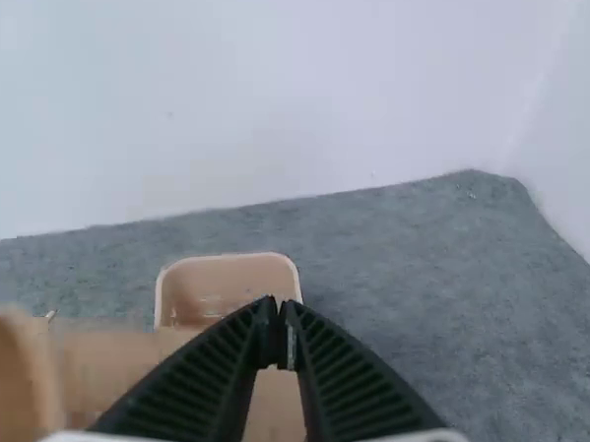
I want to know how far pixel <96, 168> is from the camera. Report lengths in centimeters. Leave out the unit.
42.5
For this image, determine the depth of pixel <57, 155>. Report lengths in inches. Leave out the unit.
16.0
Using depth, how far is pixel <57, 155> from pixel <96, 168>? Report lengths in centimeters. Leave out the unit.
3.3
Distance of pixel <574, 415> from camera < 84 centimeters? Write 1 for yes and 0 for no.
1
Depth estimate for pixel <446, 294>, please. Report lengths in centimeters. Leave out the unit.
41.6
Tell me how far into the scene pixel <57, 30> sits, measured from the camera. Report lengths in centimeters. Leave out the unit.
33.8
